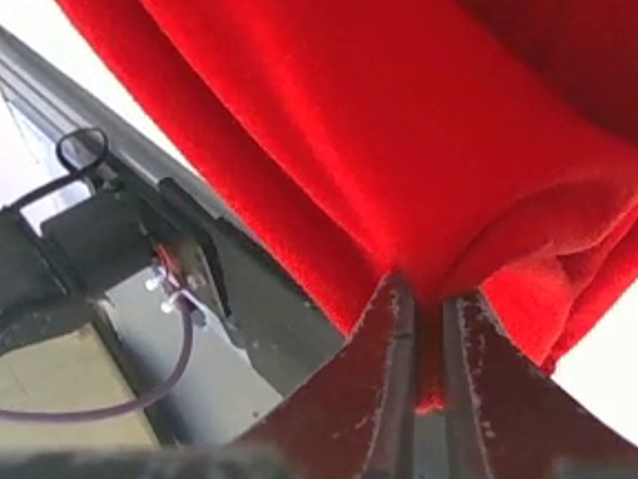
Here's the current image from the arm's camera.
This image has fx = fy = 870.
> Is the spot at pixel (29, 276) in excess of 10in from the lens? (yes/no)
yes
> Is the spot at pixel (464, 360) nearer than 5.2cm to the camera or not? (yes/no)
no
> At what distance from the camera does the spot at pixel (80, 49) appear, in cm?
About 57.6cm from the camera.
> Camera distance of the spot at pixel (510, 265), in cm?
14.9cm from the camera.
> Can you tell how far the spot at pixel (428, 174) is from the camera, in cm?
14.5cm or so.
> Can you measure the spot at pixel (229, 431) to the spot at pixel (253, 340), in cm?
About 24.2cm.
